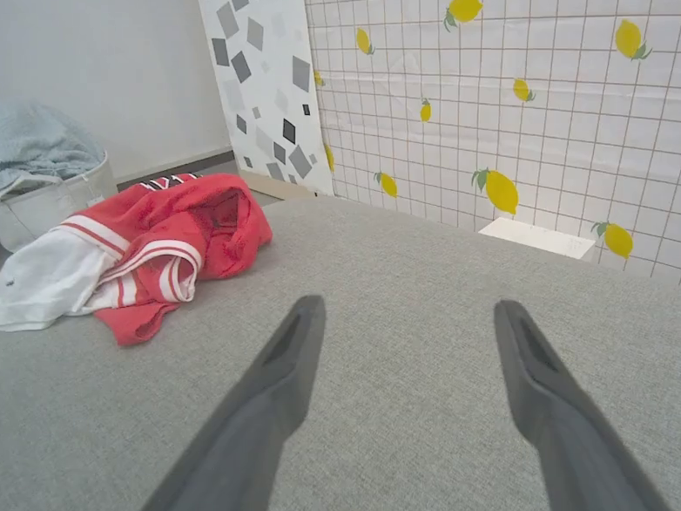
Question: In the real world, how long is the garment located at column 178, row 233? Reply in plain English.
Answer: 202 millimeters.

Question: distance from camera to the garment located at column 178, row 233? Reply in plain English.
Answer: Looks like 333 millimeters.

